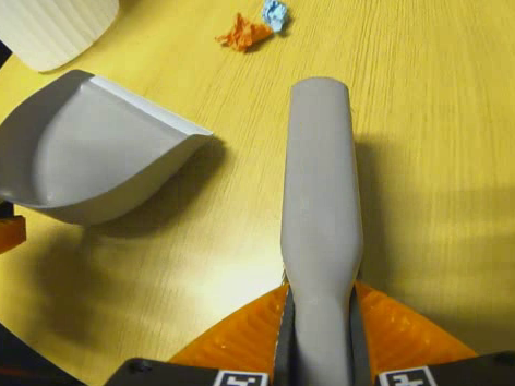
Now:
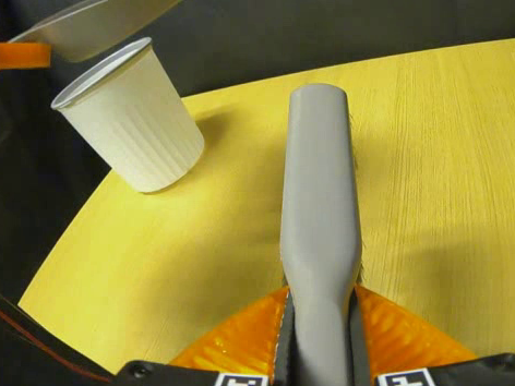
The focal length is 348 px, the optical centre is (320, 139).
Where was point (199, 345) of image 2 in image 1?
on the gripper
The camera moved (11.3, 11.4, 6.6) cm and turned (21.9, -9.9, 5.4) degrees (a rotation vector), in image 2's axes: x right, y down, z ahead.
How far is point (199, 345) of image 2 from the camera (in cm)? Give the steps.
Match in image 1: it moves with the camera, so can't triangulate
Depth by eye: about 8.9 cm
